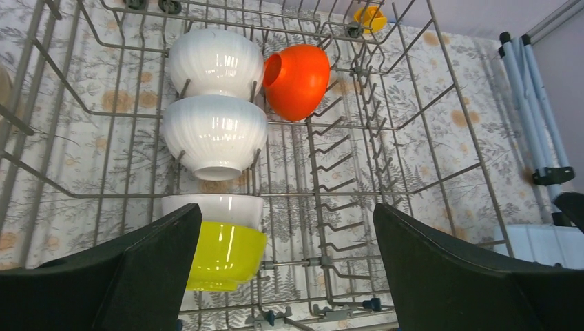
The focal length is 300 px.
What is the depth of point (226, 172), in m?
0.330
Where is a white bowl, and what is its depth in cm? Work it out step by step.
Position in the image: (215, 58)
Opposite edges: (168, 60), (263, 66)
Span in pixels = sqrt((263 - 168)^2 + (66 - 60)^2) = 95 px
True span: about 11.0 cm
Distance = focal length * true span / span in pixels = 300 * 11.0 / 95 = 34.7 cm
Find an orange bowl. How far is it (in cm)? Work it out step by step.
Position in the image: (297, 74)
Opposite edges: (290, 121), (300, 45)
Span in pixels = sqrt((300 - 290)^2 + (121 - 45)^2) = 77 px
True span: about 10.2 cm
Distance = focal length * true span / span in pixels = 300 * 10.2 / 77 = 39.7 cm
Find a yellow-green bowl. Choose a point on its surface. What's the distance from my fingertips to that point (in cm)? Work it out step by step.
Where the fingertips would meet: at (289, 206), depth: about 14.9 cm
Yellow-green bowl: at (232, 244), depth: about 26.3 cm
Forward = object depth - fingertip depth = 26.3 - 14.9 = 11.4 cm
Right of the fingertips: about -5.2 cm
Down from the fingertips: about 4.8 cm
Distance = sqrt(forward^2 + right^2 + down^2) = sqrt(11.4^2 + (-5.2)^2 + 4.8^2) = 13.4 cm
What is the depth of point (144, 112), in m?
0.422
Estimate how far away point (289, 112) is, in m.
0.412
